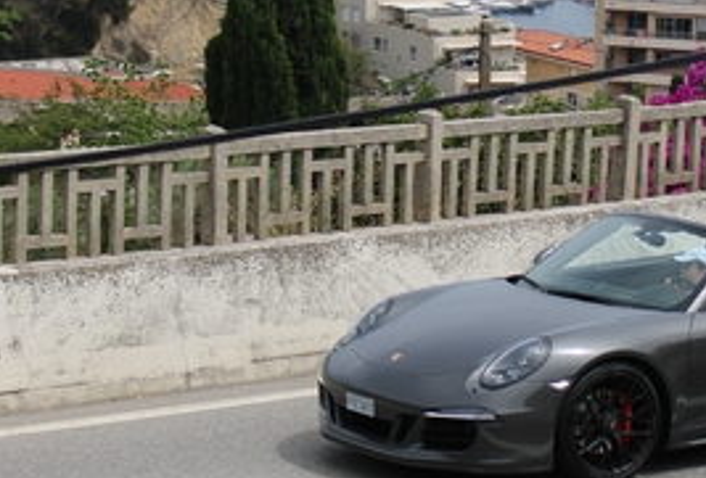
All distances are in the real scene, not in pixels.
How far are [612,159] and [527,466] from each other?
4.79 m

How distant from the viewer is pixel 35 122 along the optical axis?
34.6m

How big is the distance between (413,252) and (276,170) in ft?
4.34

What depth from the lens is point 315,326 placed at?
1420 centimetres

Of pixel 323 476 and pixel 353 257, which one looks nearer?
pixel 323 476

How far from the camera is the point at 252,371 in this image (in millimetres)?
14027

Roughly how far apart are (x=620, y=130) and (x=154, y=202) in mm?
3293

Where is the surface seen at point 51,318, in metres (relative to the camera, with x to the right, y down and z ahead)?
(-1.76, 0.46, 13.30)

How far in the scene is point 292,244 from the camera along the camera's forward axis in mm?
14110

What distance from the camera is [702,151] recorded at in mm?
16164

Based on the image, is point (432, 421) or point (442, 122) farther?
point (442, 122)

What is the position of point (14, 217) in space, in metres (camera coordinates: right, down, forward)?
(-2.01, -0.13, 13.53)

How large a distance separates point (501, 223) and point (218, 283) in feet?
7.01

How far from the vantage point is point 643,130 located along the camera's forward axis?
15.9m

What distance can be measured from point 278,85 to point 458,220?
142 feet

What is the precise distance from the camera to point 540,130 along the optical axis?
1556 centimetres

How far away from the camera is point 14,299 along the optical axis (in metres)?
13.2

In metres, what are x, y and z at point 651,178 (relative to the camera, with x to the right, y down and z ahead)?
(2.14, -0.44, 16.06)

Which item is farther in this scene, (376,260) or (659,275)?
(376,260)

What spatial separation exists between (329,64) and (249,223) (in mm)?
46322

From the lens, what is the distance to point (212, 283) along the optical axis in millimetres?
13836
